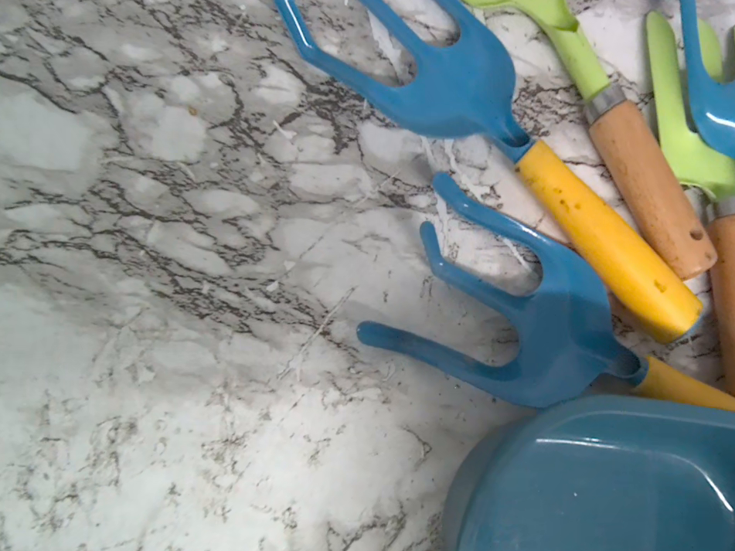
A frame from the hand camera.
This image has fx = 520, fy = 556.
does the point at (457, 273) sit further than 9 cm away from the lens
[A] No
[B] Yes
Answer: B
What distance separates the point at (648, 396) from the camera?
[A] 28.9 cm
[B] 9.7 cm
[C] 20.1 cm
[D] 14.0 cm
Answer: C
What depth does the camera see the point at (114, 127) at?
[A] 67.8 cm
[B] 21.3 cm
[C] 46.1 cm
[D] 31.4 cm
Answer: B
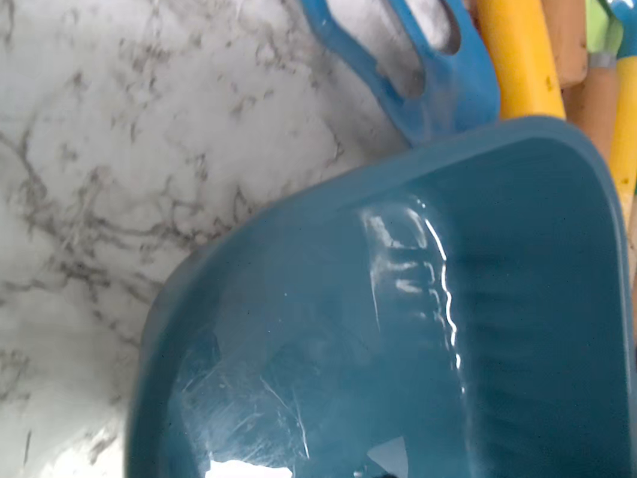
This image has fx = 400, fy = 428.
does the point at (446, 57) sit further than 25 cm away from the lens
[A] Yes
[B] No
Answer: B
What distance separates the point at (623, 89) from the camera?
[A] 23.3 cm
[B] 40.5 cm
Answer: A
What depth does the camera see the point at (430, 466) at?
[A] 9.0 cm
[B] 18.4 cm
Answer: B
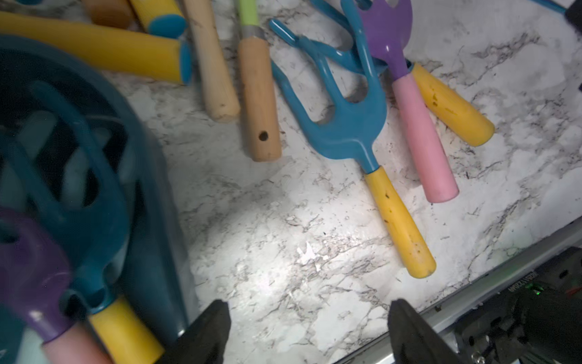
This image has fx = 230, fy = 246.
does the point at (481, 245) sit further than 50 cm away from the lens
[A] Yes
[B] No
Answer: B
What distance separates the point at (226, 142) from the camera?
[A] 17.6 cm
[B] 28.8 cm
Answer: A
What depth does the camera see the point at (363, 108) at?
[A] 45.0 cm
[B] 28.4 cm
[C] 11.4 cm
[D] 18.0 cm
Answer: D
